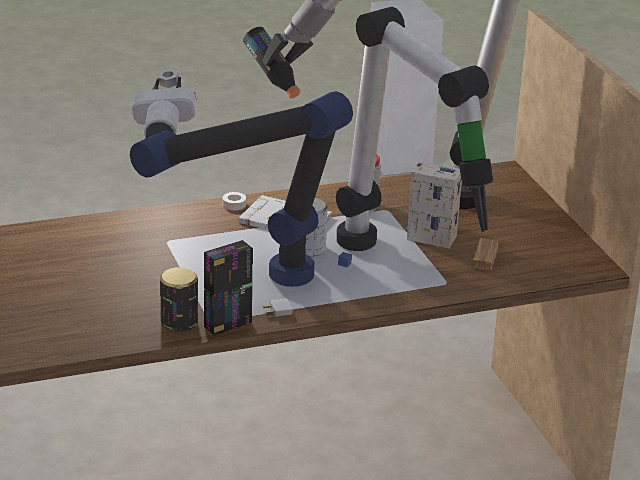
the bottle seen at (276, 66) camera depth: 11.5 feet
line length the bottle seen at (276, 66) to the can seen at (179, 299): 2.3 feet
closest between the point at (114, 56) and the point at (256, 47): the point at (256, 47)
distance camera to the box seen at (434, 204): 11.1 feet
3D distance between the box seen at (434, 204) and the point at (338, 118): 1.4 feet
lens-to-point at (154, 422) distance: 12.6 feet
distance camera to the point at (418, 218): 11.2 feet
